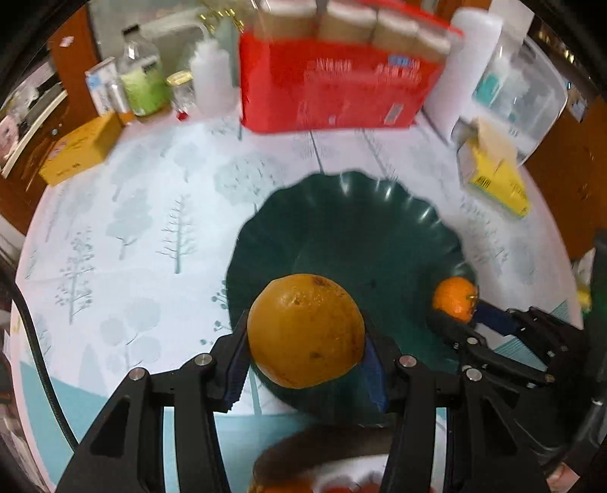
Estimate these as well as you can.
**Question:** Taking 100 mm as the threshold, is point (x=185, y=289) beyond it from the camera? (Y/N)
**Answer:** Y.

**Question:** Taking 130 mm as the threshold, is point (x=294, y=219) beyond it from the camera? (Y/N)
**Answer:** Y.

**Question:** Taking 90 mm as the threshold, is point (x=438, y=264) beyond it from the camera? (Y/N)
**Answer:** Y.

